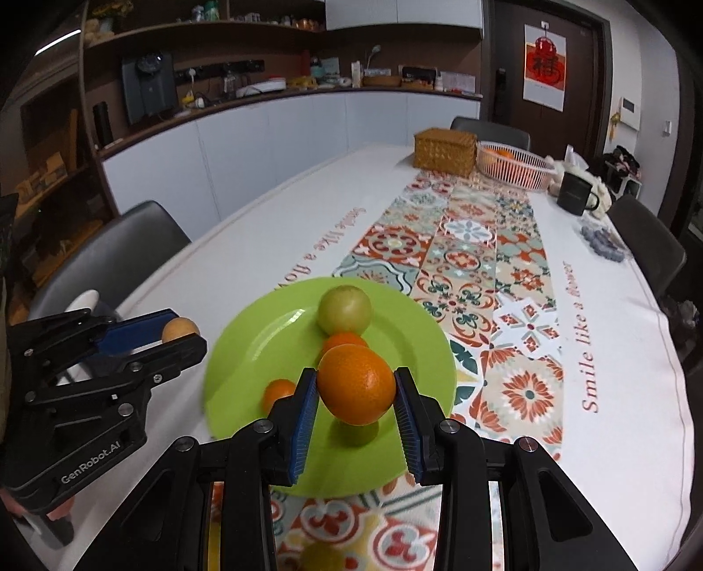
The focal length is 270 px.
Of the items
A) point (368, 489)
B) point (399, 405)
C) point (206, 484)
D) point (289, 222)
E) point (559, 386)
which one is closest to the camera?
point (206, 484)

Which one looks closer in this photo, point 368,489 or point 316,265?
point 368,489

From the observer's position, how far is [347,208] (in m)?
0.481

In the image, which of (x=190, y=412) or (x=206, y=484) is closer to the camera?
(x=206, y=484)

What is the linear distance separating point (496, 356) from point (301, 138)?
1.460 metres

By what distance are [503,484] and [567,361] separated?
0.834 ft

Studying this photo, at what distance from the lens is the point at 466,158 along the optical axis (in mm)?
591

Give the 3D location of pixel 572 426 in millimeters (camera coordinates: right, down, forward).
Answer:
(205, 118, 175)

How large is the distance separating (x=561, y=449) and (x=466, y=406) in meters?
0.107

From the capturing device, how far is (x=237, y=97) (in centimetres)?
92.2

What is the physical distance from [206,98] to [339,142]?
94.3cm

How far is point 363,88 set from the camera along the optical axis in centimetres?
139.0

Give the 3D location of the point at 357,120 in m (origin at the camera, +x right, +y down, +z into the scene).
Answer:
(0.012, -1.251, 1.564)

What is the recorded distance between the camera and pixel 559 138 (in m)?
1.328

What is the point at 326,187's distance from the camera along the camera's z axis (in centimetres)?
57.0

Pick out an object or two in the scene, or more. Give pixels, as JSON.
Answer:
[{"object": "small orange fruit", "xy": [278, 393]}]

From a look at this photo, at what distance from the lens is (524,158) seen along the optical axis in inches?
26.83

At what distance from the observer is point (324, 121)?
138.3cm
